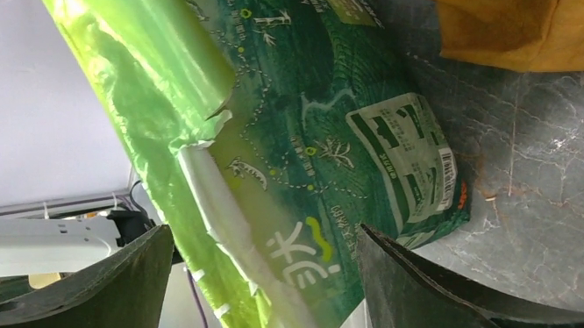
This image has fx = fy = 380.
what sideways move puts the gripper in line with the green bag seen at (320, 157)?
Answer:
About 29 mm right.
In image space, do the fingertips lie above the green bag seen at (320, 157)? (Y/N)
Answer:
N.
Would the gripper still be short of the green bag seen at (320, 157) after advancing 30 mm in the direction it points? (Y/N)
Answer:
Y
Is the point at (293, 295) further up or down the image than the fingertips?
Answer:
The point at (293, 295) is further down in the image.
